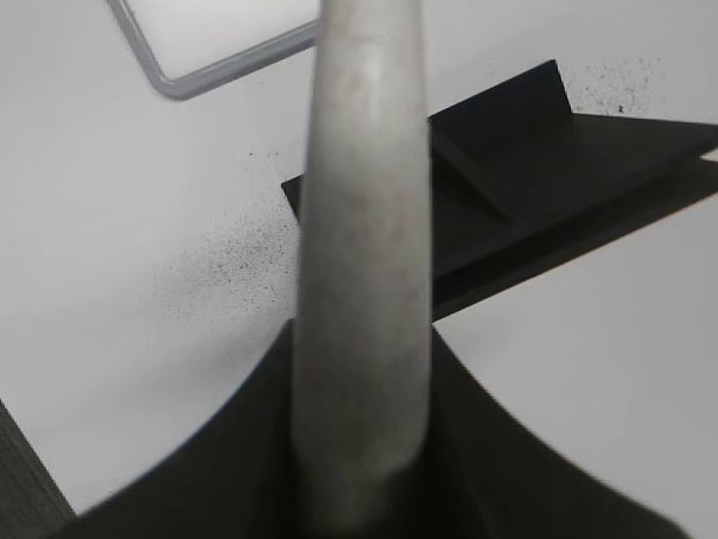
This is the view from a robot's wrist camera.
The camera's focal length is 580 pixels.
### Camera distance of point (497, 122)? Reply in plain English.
Point (497, 122) appears at a camera distance of 30.5 centimetres.

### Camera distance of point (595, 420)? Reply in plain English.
Point (595, 420) appears at a camera distance of 36.2 centimetres.

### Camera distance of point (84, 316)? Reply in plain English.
Point (84, 316) appears at a camera distance of 31.3 centimetres.

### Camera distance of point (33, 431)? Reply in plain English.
Point (33, 431) appears at a camera distance of 32.9 centimetres.

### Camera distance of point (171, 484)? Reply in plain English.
Point (171, 484) appears at a camera distance of 6.8 centimetres.

